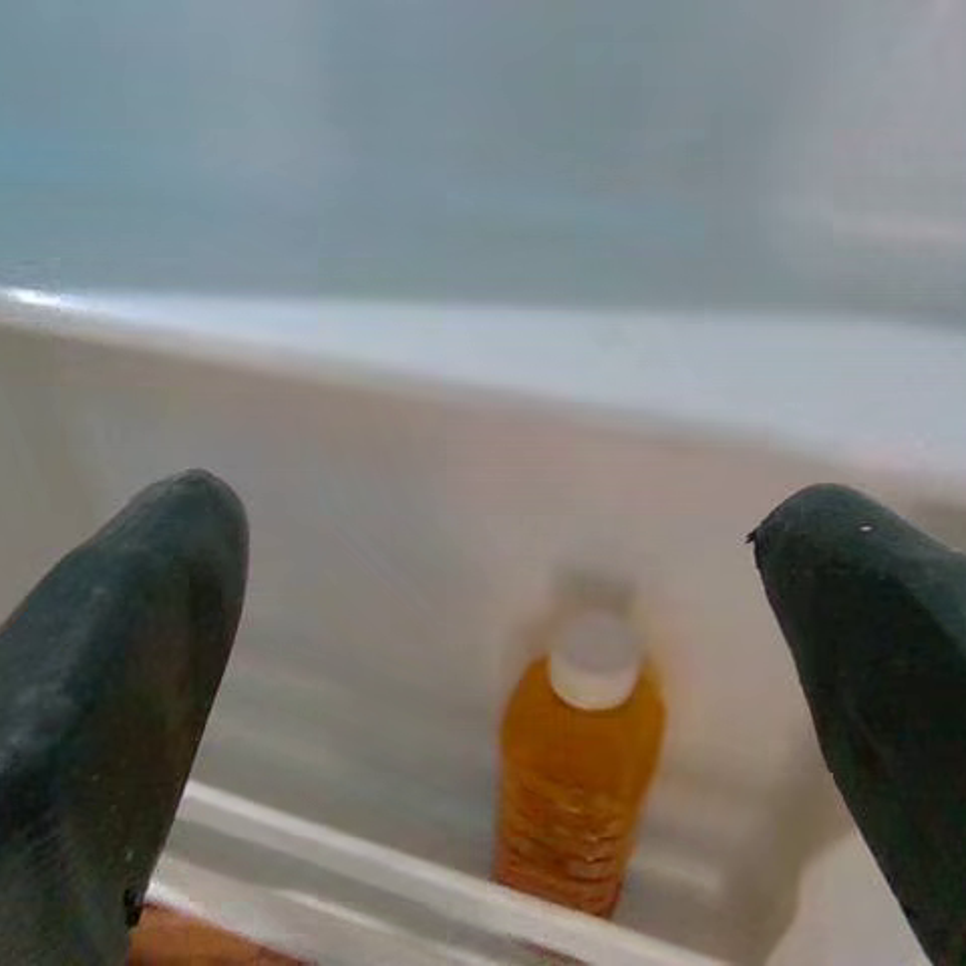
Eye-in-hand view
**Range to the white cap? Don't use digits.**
twenty-seven centimetres

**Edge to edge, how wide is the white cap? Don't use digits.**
three centimetres

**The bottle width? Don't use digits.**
five centimetres

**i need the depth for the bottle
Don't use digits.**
twenty-eight centimetres

